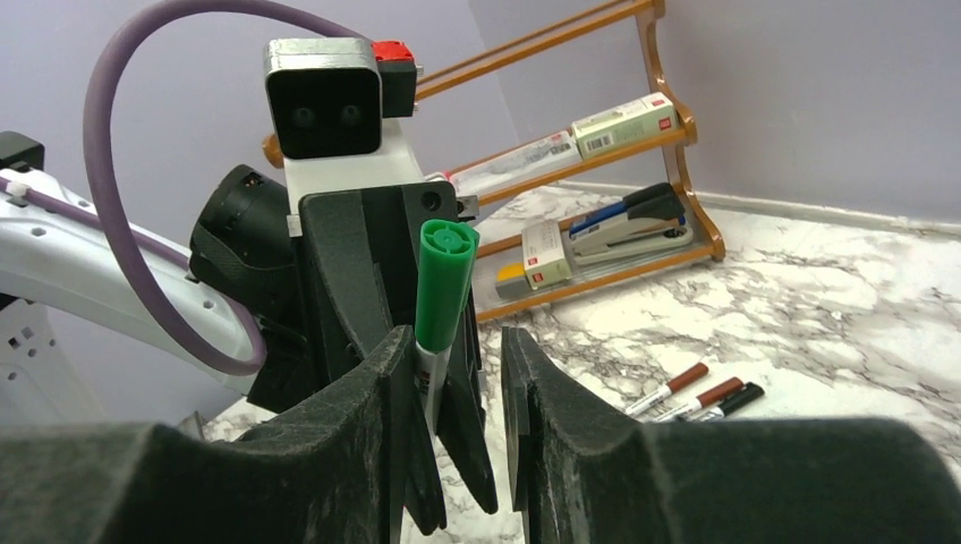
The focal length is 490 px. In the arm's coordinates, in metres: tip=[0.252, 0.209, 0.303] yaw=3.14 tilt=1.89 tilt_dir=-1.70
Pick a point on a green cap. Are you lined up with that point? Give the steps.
Green cap: pixel (449, 238)
Spot straight below the gripper: (477, 367)
Error right in the picture ≈ 0.016 m (measured parallel to the ground, though from here the point appears left of the landing spot)
Error up in the picture ≈ -0.028 m (measured parallel to the ground, though from here the point appears above the landing spot)
Picture right, in the arm's axes = (cos(yaw), sin(yaw)) = (cos(3.14), sin(3.14)) = (-1.000, 0.002)
Picture up, in the arm's axes = (-sin(yaw), cos(yaw)) = (-0.002, -1.000)
Move = error right × picture right + error up × picture up = 0.016 × (-1.000, 0.002) + (-0.028) × (-0.002, -1.000) = (-0.016, 0.028) m
New position = tip + move = (0.252, 0.209) + (-0.016, 0.028) = (0.236, 0.237) m
Distance to move = √((-0.016)² + 0.028²) = 0.032 m
Lined up (within 0.02 m)? 0.032 ≥ 0.02, so no
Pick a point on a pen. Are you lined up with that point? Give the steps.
Pen: pixel (695, 373)
Spot straight below the gripper: (477, 367)
Error right in the picture ≈ 0.117 m
Error up in the picture ≈ 0.224 m
Picture right, in the arm's axes = (cos(yaw), sin(yaw)) = (cos(3.14), sin(3.14)) = (-1.000, 0.002)
Picture up, in the arm's axes = (-sin(yaw), cos(yaw)) = (-0.002, -1.000)
Move = error right × picture right + error up × picture up = 0.117 × (-1.000, 0.002) + 0.224 × (-0.002, -1.000) = (-0.117, -0.224) m
New position = tip + move = (0.252, 0.209) + (-0.117, -0.224) = (0.135, -0.015) m
Distance to move = √((-0.117)² + (-0.224)²) = 0.253 m
Lined up (within 0.02 m)? 0.253 ≥ 0.02, so no
